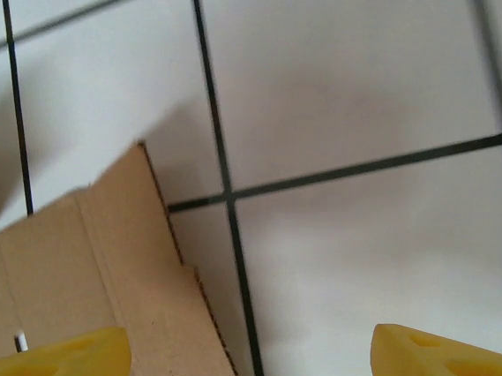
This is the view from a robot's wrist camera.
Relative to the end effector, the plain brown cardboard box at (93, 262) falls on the left.
